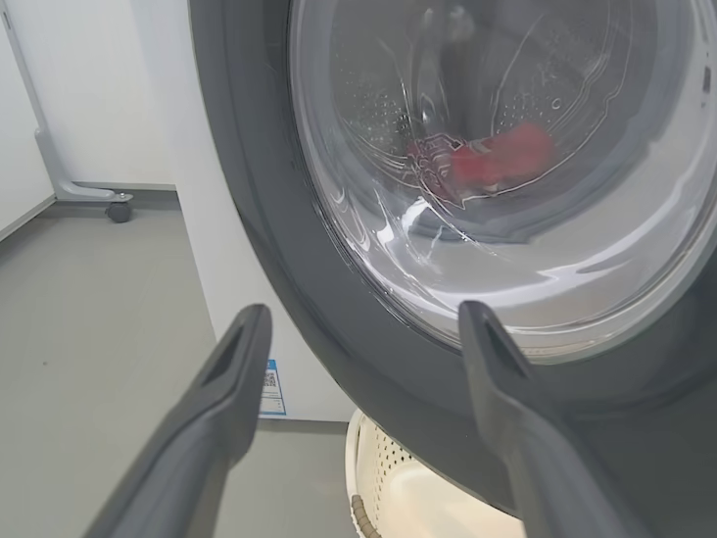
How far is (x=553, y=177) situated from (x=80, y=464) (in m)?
0.652

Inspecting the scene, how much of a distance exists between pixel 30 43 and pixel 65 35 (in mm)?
85

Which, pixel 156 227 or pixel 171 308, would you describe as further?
pixel 156 227

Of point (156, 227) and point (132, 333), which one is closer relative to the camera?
point (132, 333)

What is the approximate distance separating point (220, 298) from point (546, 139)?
37.4 cm

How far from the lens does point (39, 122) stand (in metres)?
1.060

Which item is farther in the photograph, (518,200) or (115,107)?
(115,107)

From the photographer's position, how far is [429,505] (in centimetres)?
55.3

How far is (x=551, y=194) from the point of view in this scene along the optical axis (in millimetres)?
449

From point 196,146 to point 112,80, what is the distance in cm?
74.6

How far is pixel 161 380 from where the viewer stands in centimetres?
72.8

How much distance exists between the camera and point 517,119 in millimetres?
465

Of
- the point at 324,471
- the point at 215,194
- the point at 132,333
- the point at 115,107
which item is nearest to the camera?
the point at 215,194

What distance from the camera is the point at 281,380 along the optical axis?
586 mm

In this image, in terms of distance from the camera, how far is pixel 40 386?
2.377 ft

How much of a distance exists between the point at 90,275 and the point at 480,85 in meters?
0.853

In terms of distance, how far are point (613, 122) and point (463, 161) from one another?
0.140 metres

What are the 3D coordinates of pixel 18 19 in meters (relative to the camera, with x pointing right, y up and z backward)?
(-0.708, 0.516, -0.929)

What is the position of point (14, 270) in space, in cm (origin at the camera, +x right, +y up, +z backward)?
(-72.2, -0.6, -98.6)

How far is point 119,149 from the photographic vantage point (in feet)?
3.569

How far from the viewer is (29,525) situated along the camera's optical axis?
21.56 inches

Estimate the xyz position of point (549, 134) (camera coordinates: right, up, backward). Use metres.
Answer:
(0.185, 0.129, -0.459)

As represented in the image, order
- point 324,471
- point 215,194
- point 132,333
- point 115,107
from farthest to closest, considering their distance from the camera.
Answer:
point 115,107 → point 132,333 → point 324,471 → point 215,194
